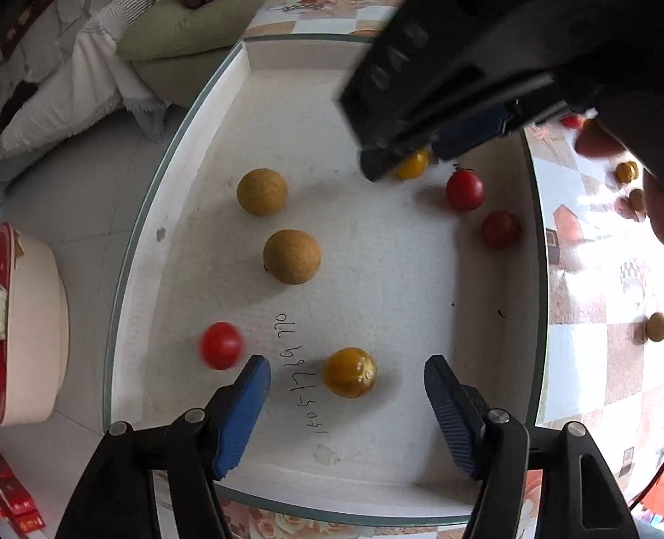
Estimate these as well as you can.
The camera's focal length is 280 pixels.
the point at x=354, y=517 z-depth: 8.6 centimeters
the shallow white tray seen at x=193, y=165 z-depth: 16.3 centimeters
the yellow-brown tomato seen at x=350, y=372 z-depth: 11.1 centimeters
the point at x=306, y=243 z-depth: 12.6 centimeters
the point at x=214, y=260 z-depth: 15.0 centimeters
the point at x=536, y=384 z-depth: 9.6 centimeters
